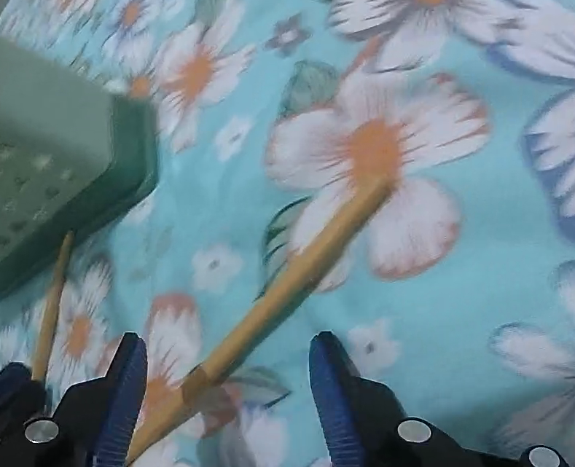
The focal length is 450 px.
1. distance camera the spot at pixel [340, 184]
I'd estimate 12.7 centimeters.
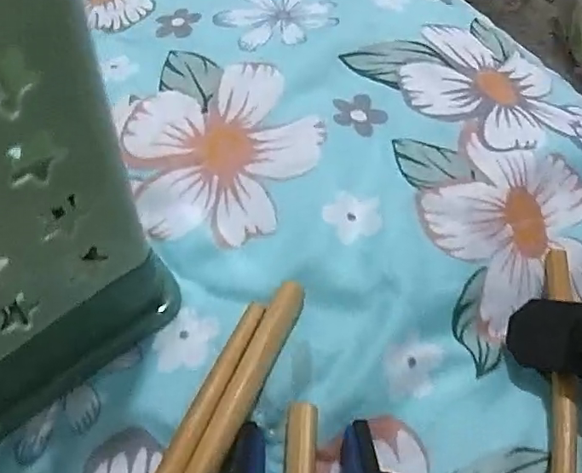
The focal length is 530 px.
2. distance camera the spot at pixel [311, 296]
I'd estimate 13.4 centimeters.
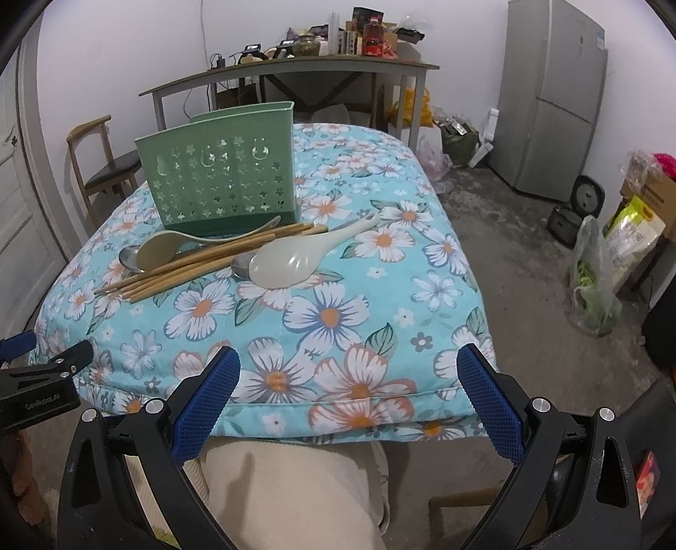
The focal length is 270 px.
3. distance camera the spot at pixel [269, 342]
I'd estimate 20.4 centimeters.
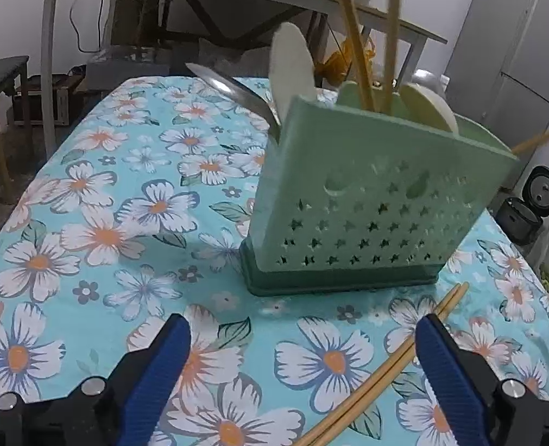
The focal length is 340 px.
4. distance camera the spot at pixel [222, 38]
I'd estimate 156.2 centimeters.
